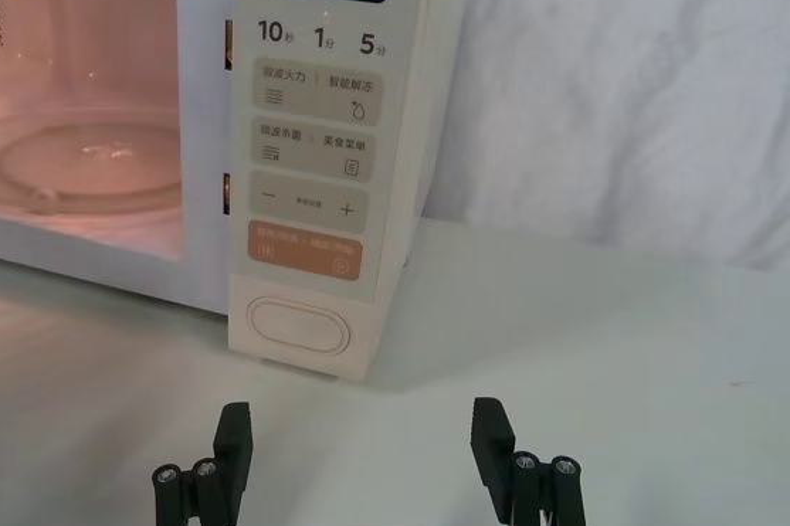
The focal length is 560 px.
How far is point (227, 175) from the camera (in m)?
0.274
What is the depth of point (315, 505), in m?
0.251
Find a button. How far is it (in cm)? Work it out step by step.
Position in the image: (294, 323)
Edges: (248, 312), (349, 338)
Size in the image = √((349 - 248)² + (338 - 312)²) = 104 px
True size ≈ 5.6 cm
Distance from the camera = focal length × true size / size in the image = 560 × 5.6 / 104 = 30.2 cm
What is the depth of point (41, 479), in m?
0.248
